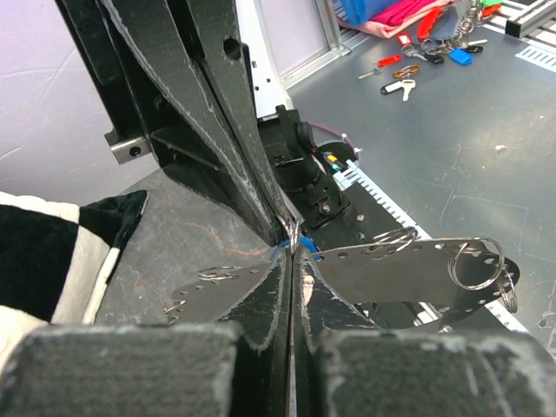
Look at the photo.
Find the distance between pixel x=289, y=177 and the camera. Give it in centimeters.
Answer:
roughly 55.4 centimeters
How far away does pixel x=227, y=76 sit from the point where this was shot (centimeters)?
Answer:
roughly 15.2 centimeters
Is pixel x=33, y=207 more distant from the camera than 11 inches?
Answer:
yes
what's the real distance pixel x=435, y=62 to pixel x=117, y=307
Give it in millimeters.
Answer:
roughly 692 millimeters
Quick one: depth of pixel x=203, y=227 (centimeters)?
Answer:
roughly 64.2 centimeters
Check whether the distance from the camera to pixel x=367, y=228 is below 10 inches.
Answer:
no
